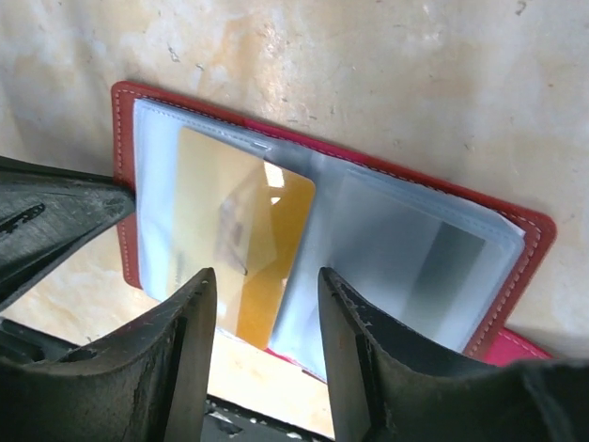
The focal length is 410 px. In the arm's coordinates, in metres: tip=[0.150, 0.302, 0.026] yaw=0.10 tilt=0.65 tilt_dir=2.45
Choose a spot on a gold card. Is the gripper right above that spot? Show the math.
Gold card: at (241, 197)
Where the gripper would land: (278, 265)
Gap right in the image ≈ -0.015 m
Gap up in the image ≈ 0.026 m
Image right, in the arm's axes = (cos(yaw), sin(yaw)) = (cos(0.10), sin(0.10)) = (0.995, 0.100)
Image up, in the arm's axes = (-sin(yaw), cos(yaw)) = (-0.100, 0.995)
Move = gap right × image right + gap up × image up = -0.015 × (0.995, 0.100) + 0.026 × (-0.100, 0.995) = (-0.018, 0.024) m
New position = tip + move = (0.150, 0.302) + (-0.018, 0.024) = (0.132, 0.326) m
Distance to move = √((-0.018)² + 0.024²) = 0.030 m
Lined up (within 0.02 m)? 0.030 ≥ 0.02, so no
